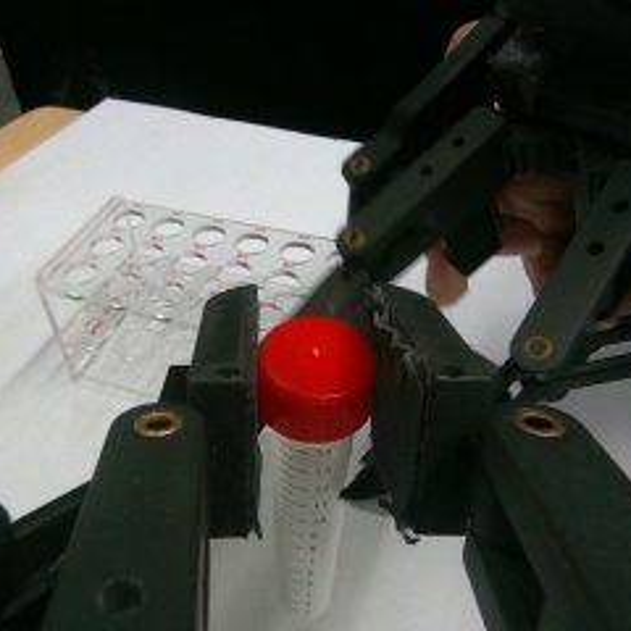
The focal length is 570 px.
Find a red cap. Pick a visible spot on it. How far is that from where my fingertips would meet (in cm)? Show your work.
Where the fingertips would meet: at (308, 354), depth ~ 11.4 cm
Red cap: at (316, 372), depth ~ 9.1 cm
Ahead = object depth - fingertip depth = 9.1 - 11.4 = -2.3 cm
Right of the fingertips ~ -0.1 cm
Down from the fingertips ~ 0.1 cm
Distance = sqrt(ahead**2 + right**2 + down**2) = sqrt((-2.3)**2 + (-0.1)**2 + 0.1**2) = 2.3 cm
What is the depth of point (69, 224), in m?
0.434
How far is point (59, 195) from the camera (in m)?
0.466
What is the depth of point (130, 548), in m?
0.053
